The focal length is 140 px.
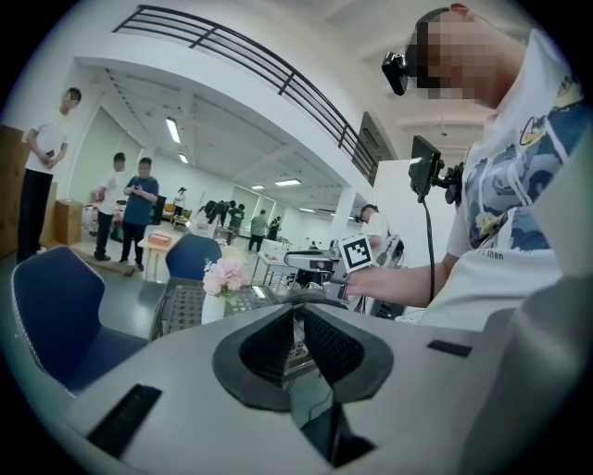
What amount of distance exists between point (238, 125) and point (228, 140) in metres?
0.872

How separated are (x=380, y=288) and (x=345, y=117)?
371.6 centimetres

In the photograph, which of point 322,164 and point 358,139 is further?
point 358,139

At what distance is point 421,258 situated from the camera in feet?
7.781

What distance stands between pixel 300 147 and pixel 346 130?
59.31 inches

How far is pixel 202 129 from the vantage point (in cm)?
234.3

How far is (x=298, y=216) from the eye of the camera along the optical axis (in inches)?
231.51

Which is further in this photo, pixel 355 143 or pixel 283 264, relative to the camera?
pixel 355 143

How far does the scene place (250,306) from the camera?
2.288 feet

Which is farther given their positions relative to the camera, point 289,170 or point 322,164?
point 289,170

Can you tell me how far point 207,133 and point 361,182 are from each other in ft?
12.622

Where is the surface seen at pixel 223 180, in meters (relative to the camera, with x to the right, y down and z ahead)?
(-3.058, -2.356, 5.205)

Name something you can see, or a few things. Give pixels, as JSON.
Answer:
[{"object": "flowers", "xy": [223, 276]}]

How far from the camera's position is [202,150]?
352.9cm

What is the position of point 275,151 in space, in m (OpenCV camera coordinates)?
(-0.483, -1.898, 2.813)

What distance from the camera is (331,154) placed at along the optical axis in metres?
2.283

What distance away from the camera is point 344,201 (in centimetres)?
296.5

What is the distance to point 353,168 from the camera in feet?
8.962
